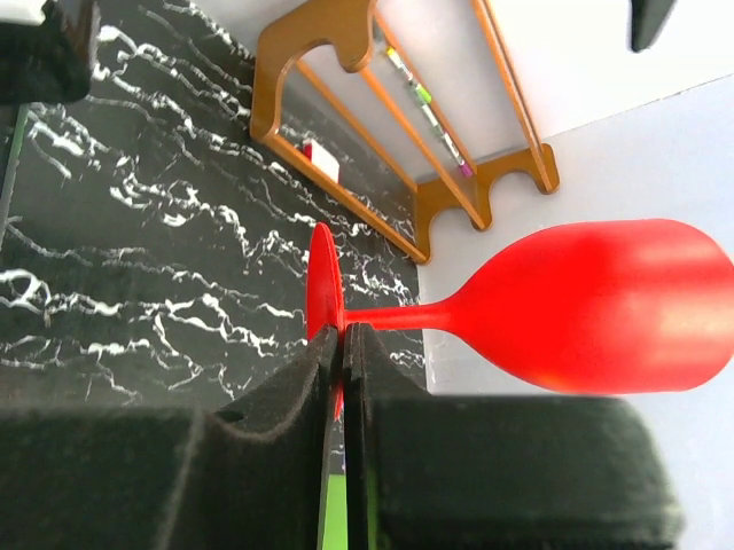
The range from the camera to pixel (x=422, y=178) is 97.7 cm.
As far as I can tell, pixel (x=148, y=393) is 38.8 cm from the camera.
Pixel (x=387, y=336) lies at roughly 77.2 cm from the camera.
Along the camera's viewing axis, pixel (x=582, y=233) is 18.5 cm out.
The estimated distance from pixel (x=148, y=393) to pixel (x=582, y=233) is 36.4 cm.
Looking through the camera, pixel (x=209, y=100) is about 51.9 cm away.
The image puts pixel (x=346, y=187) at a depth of 74.6 cm.
